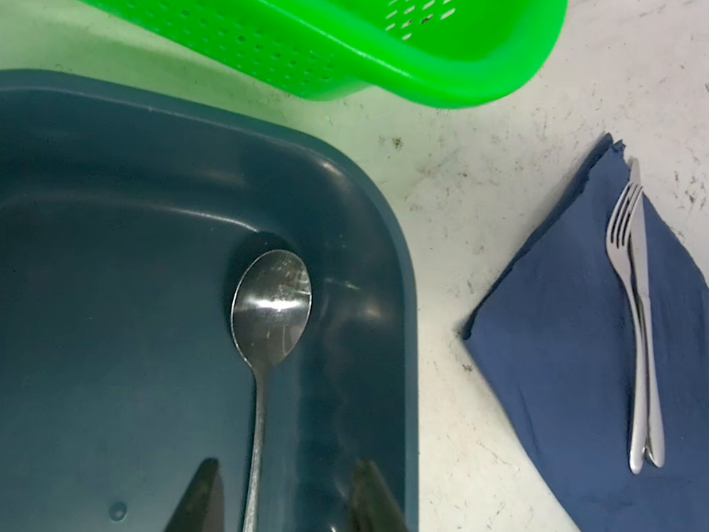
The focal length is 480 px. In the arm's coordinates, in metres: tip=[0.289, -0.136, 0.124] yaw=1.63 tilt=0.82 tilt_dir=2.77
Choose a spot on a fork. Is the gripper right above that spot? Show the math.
Fork: pixel (620, 221)
Spot straight below the gripper: (177, 423)
Gap right in the picture ≈ 0.289 m
Gap up in the picture ≈ 0.101 m
Picture right, in the arm's axes = (cos(yaw), sin(yaw)) = (cos(1.63), sin(1.63)) = (-0.059, 0.998)
Picture up, in the arm's axes = (-sin(yaw), cos(yaw)) = (-0.998, -0.059)
Move = gap right × picture right + gap up × picture up = 0.289 × (-0.059, 0.998) + 0.101 × (-0.998, -0.059) = (-0.118, 0.282) m
New position = tip + move = (0.289, -0.136) + (-0.118, 0.282) = (0.171, 0.146) m
Length of the move = √((-0.118)² + 0.282²) = 0.306 m
Lined up (within 0.02 m)? 0.306 ≥ 0.02, so no
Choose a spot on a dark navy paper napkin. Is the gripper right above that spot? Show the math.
Dark navy paper napkin: pixel (549, 328)
Spot straight below the gripper: (177, 423)
Gap right in the picture ≈ 0.210 m
Gap up in the picture ≈ 0.036 m
Picture right, in the arm's axes = (cos(yaw), sin(yaw)) = (cos(1.63), sin(1.63)) = (-0.059, 0.998)
Picture up, in the arm's axes = (-sin(yaw), cos(yaw)) = (-0.998, -0.059)
Move = gap right × picture right + gap up × picture up = 0.210 × (-0.059, 0.998) + 0.036 × (-0.998, -0.059) = (-0.048, 0.207) m
New position = tip + move = (0.289, -0.136) + (-0.048, 0.207) = (0.241, 0.071) m
Length of the move = √((-0.048)² + 0.207²) = 0.212 m
Lined up (within 0.02 m)? 0.212 ≥ 0.02, so no
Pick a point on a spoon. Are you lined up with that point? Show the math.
Spoon: pixel (272, 298)
Spot straight below the gripper: (177, 423)
Gap right in the picture ≈ 0.035 m
Gap up in the picture ≈ 0.045 m
Picture right, in the arm's axes = (cos(yaw), sin(yaw)) = (cos(1.63), sin(1.63)) = (-0.059, 0.998)
Picture up, in the arm's axes = (-sin(yaw), cos(yaw)) = (-0.998, -0.059)
Move = gap right × picture right + gap up × picture up = 0.035 × (-0.059, 0.998) + 0.045 × (-0.998, -0.059) = (-0.047, 0.032) m
New position = tip + move = (0.289, -0.136) + (-0.047, 0.032) = (0.242, -0.104) m
Length of the move = √((-0.047)² + 0.032²) = 0.057 m
Lined up (within 0.02 m)? 0.057 ≥ 0.02, so no
